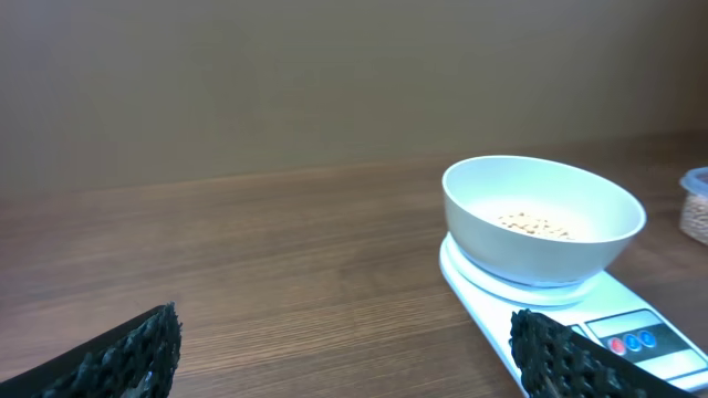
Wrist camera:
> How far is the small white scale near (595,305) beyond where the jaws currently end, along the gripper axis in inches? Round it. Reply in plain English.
7 in along the approach axis.
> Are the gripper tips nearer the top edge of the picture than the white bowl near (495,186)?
No.
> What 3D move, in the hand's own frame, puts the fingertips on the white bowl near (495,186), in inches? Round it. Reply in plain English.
Using the gripper's own axes, the move from the fingertips to the white bowl near (495,186) is 6 in to the right, 4 in down and 12 in forward.
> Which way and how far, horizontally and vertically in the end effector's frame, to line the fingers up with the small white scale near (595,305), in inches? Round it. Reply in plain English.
Shift 8 in to the right and 6 in down.
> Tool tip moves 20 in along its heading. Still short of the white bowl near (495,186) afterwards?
No
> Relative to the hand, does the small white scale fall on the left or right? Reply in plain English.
Right for the small white scale.
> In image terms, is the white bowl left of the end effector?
No
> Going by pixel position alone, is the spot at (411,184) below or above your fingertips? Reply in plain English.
The spot at (411,184) appears above the fingertips in the camera image.
